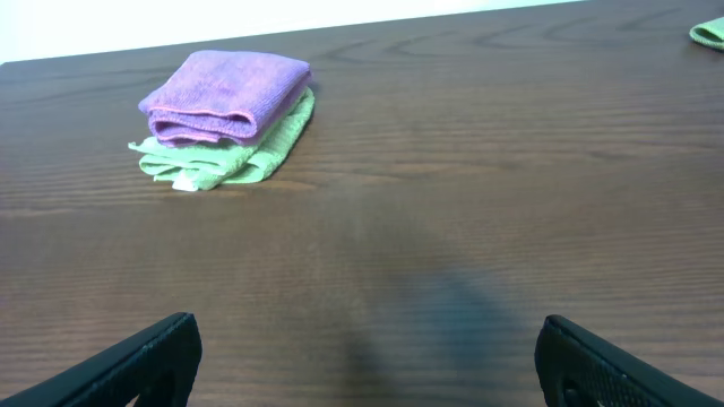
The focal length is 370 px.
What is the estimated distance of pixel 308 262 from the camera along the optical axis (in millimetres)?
266

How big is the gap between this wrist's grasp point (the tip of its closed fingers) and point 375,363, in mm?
133

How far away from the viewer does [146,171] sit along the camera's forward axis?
1.117ft

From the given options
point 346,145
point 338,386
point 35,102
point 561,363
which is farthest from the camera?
point 35,102

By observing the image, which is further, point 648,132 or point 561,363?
point 648,132

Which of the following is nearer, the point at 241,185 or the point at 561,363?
the point at 561,363

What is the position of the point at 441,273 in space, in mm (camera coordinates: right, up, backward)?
(53, -47, -251)

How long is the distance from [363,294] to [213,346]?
3.93 inches

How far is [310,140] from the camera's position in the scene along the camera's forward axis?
0.364m

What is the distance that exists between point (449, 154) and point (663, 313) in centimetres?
19.0

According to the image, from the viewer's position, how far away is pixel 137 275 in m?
0.271

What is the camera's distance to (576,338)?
0.258ft

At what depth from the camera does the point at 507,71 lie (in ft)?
1.383

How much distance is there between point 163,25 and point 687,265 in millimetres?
680

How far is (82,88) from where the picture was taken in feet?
1.589

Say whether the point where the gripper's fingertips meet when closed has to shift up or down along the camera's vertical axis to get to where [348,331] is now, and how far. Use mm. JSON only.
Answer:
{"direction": "down", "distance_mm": 45}

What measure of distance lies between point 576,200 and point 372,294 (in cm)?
17.5

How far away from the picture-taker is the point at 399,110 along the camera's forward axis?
387 mm

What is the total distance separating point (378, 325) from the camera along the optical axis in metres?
0.229

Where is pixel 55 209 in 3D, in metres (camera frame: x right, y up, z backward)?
(-0.277, -0.005, -0.326)

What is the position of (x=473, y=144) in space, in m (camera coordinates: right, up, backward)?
(0.101, 0.056, -0.341)

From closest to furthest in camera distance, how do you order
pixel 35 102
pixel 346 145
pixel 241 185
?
pixel 241 185
pixel 346 145
pixel 35 102

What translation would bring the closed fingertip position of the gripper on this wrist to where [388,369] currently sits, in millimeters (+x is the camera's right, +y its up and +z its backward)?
(15, -61, -116)

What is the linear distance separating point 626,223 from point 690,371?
10.4 centimetres

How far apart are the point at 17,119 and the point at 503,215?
564mm

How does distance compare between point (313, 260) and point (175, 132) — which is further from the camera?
point (175, 132)

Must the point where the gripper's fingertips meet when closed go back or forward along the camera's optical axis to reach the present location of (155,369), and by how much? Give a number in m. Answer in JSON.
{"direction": "back", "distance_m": 0.017}
